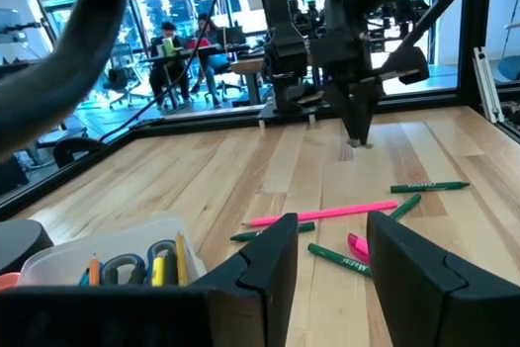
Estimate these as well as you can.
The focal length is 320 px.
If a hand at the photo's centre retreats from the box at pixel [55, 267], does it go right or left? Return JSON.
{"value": "right"}

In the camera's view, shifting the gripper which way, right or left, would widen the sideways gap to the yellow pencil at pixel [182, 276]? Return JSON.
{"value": "right"}

